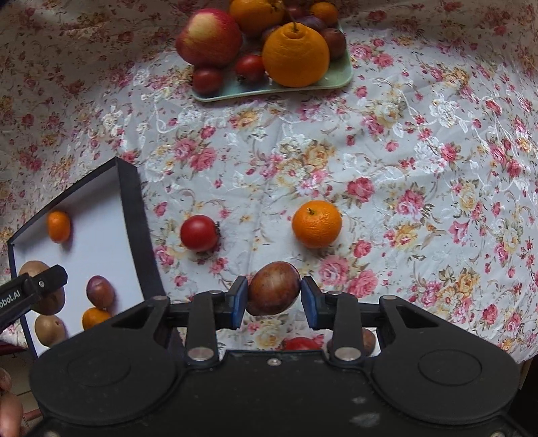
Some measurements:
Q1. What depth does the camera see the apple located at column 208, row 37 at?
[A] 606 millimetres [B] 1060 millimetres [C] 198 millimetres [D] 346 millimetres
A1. C

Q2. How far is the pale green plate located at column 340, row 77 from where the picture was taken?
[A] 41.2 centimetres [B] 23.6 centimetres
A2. B

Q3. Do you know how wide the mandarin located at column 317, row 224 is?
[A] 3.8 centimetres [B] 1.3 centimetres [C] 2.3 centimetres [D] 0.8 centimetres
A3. A

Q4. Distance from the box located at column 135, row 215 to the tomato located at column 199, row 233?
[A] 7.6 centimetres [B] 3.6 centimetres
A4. A

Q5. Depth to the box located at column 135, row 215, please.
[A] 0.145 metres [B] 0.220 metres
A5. B

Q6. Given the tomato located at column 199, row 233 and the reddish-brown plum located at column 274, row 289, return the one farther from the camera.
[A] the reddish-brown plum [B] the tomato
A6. B

